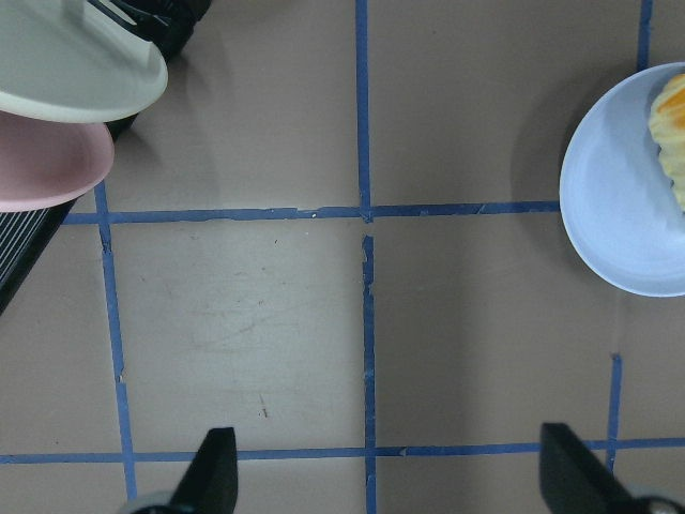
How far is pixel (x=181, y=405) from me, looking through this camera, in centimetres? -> I'd say 48.7 centimetres.
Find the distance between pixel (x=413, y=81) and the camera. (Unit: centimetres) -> Approximately 43.5 centimetres.
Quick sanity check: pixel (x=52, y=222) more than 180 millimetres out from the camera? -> yes
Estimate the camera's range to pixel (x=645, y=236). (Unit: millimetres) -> 457 millimetres or so.
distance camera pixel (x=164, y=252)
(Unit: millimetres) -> 461 millimetres or so.
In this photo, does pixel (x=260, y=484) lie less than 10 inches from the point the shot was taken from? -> no
